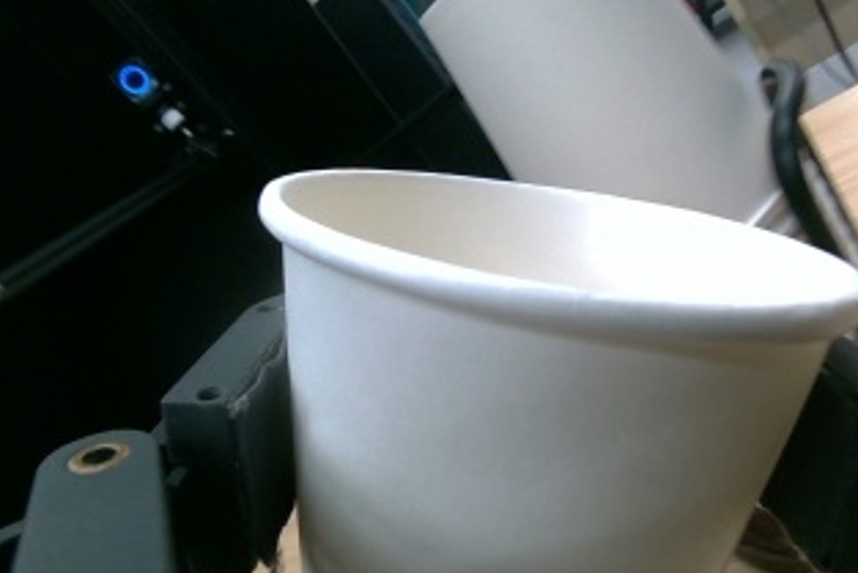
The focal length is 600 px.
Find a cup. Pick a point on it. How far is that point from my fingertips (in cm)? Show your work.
Where the fingertips would meet: pixel (514, 330), depth: about 11.2 cm
Cup: pixel (546, 379), depth: about 5.3 cm
Ahead = object depth - fingertip depth = 5.3 - 11.2 = -5.9 cm
Right of the fingertips: about -0.2 cm
Down from the fingertips: about 0.1 cm
Distance = sqrt(ahead^2 + right^2 + down^2) = sqrt((-5.9)^2 + (-0.2)^2 + 0.1^2) = 5.9 cm
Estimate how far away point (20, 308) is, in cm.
114.6
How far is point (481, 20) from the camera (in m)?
0.14
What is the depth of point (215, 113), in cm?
140.0
